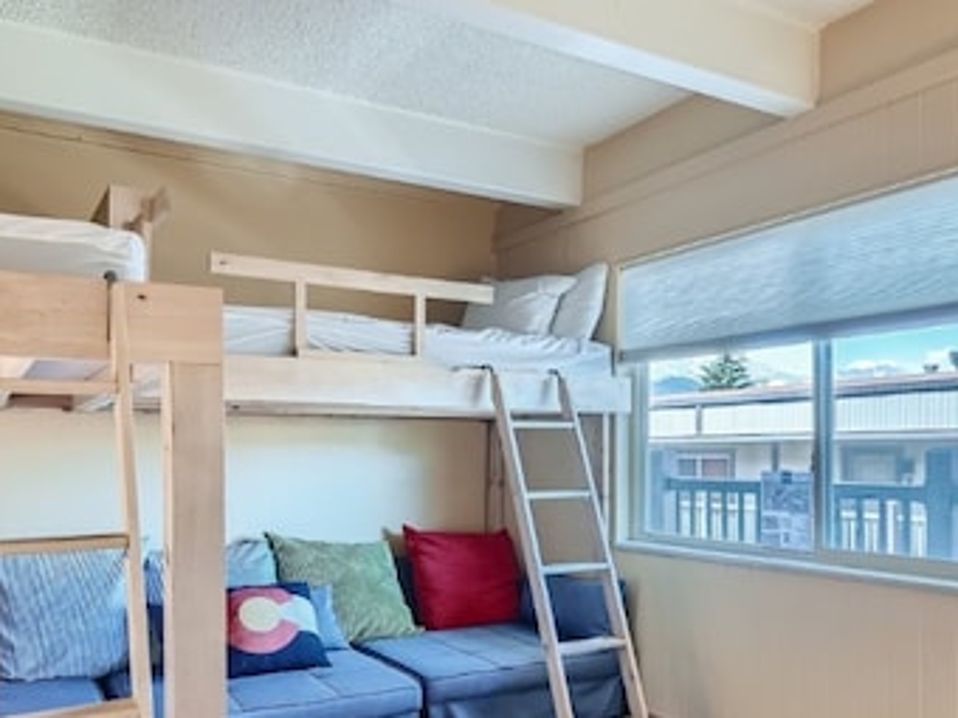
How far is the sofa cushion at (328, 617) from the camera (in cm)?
356.6
